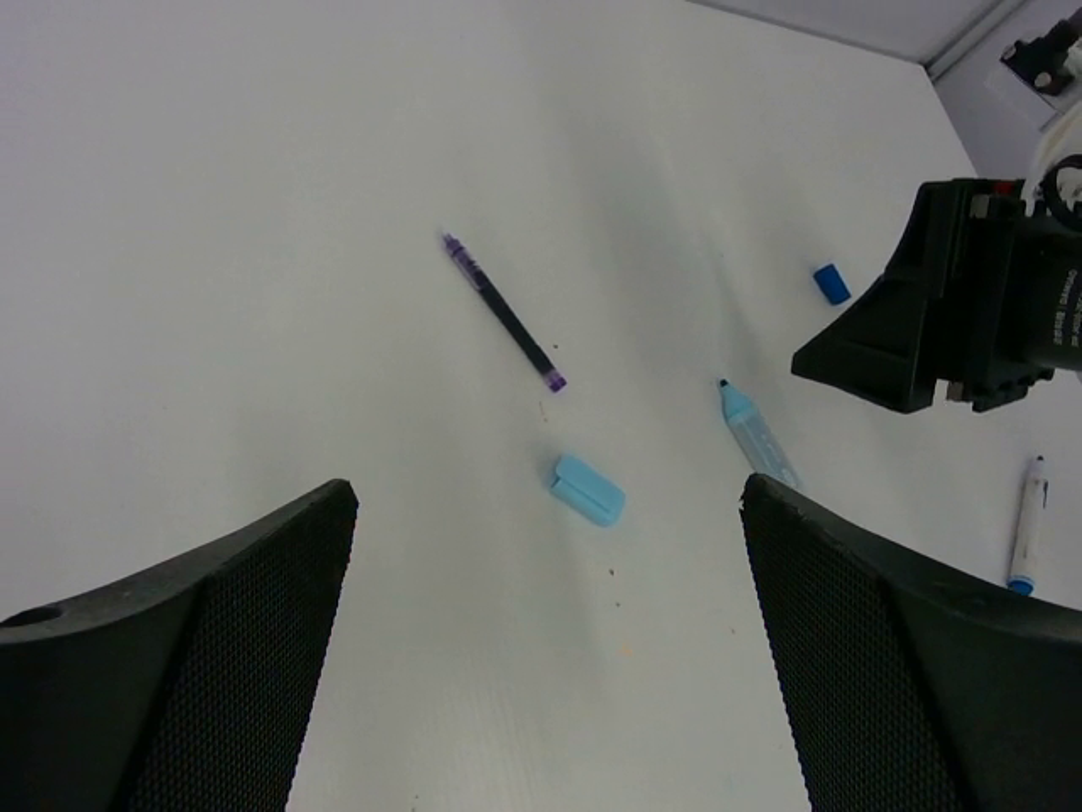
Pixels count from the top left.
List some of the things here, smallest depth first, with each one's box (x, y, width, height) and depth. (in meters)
light blue marker cap: [549, 455, 77, 71]; 0.357 m
black and purple pen: [441, 232, 125, 160]; 0.397 m
light blue marker: [720, 379, 83, 112]; 0.426 m
white and blue marker: [1008, 457, 40, 138]; 0.531 m

